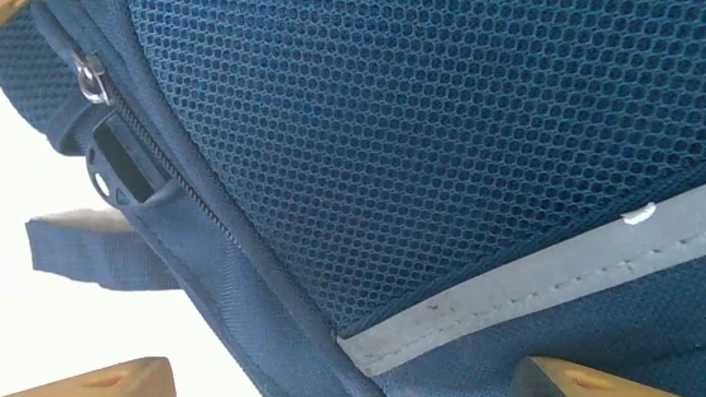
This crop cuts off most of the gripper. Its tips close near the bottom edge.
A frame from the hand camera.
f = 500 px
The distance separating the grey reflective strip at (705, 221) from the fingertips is 65 mm.
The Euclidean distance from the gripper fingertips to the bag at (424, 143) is 47 mm.
